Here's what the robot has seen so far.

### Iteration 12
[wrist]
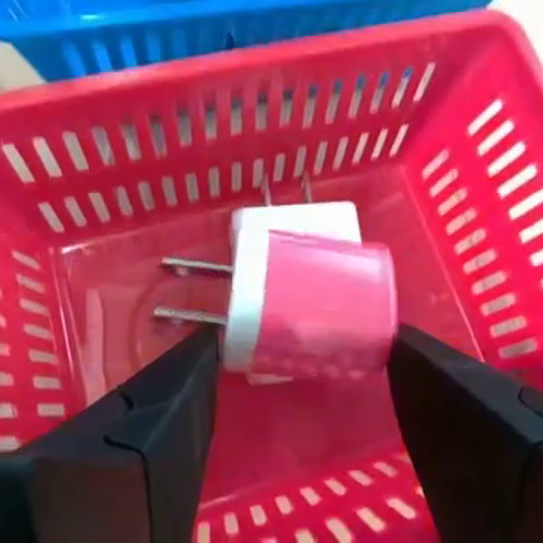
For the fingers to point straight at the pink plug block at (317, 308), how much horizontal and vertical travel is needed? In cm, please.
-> 0.0cm right; 1.1cm up

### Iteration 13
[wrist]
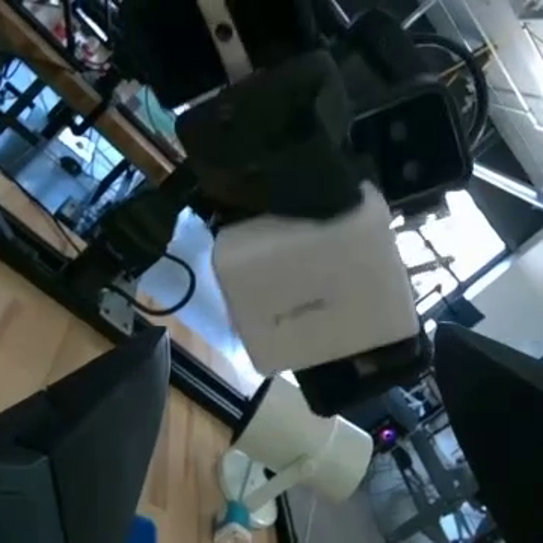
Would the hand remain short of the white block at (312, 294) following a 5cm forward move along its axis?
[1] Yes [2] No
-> [2] No

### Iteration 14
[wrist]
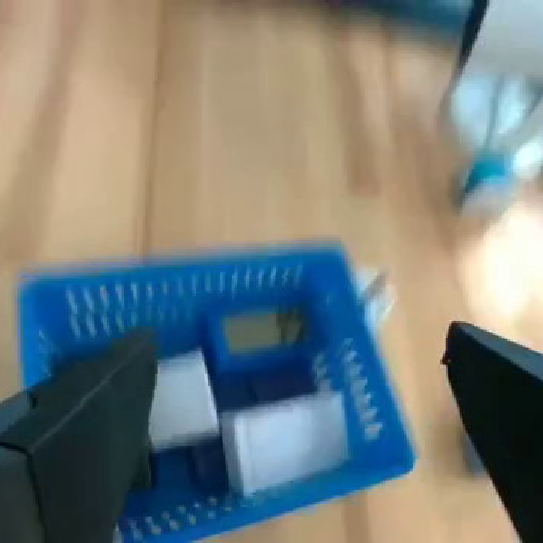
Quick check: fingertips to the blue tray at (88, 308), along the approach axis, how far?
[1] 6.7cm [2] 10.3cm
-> [2] 10.3cm
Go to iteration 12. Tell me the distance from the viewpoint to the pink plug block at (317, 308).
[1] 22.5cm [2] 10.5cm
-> [2] 10.5cm
